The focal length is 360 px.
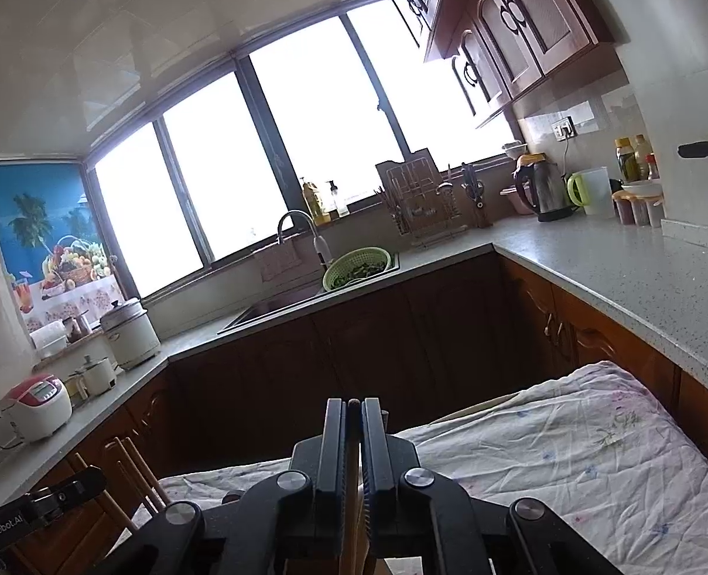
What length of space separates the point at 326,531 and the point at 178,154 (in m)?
2.41

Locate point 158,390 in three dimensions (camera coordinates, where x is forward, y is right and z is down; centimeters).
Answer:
(131.6, -82.2, 42.2)

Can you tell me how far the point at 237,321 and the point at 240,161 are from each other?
986 millimetres

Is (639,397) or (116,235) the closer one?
(639,397)

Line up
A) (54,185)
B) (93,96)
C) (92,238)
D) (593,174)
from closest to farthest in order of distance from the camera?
(593,174)
(93,96)
(54,185)
(92,238)

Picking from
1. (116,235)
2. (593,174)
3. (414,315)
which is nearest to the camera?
(593,174)

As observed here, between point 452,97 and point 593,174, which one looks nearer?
point 593,174

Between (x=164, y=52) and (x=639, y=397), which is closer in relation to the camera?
(x=639, y=397)

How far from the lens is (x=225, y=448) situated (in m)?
1.52

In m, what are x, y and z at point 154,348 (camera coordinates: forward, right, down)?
(1.599, -1.000, 0.292)

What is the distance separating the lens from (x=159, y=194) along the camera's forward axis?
205.1cm

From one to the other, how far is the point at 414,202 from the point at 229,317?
3.549ft

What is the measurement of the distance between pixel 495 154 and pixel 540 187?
698 mm

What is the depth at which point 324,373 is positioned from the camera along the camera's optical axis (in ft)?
4.51

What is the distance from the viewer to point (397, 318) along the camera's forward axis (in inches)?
50.60

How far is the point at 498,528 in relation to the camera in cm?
5.9

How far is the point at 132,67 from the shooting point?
140.4cm

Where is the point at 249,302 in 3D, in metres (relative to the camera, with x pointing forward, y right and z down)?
(1.932, -0.573, 0.078)

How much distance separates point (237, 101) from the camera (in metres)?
1.89

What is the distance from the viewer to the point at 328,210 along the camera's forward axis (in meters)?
1.82

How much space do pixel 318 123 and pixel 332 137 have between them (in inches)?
4.74

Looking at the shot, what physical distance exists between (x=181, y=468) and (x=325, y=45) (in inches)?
90.42

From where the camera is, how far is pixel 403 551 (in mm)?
62
